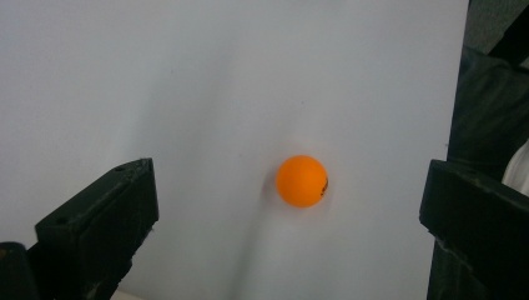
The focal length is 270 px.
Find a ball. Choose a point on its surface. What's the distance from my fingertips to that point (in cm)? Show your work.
Where the fingertips would meet: pixel (287, 168), depth ≈ 11.4 cm
Ball: pixel (302, 181), depth ≈ 19.8 cm
Ahead = object depth − fingertip depth = 19.8 − 11.4 = 8.4 cm
Right of the fingertips ≈ 1.8 cm
Down from the fingertips ≈ 1.6 cm
Total distance = √(ahead² + right² + down²) = √(8.4² + 1.8² + 1.6²) = 8.7 cm
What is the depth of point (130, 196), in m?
0.069
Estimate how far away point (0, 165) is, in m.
0.249
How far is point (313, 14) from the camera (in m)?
0.267
